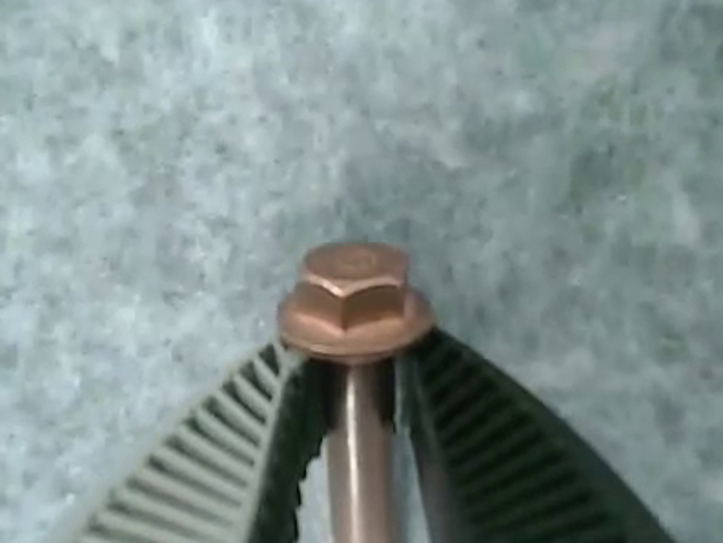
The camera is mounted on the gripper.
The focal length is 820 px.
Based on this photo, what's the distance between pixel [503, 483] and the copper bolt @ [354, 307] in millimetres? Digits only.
30
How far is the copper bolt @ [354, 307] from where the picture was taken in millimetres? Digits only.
107
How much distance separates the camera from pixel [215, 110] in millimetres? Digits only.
121
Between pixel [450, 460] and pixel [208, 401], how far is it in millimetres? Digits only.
32
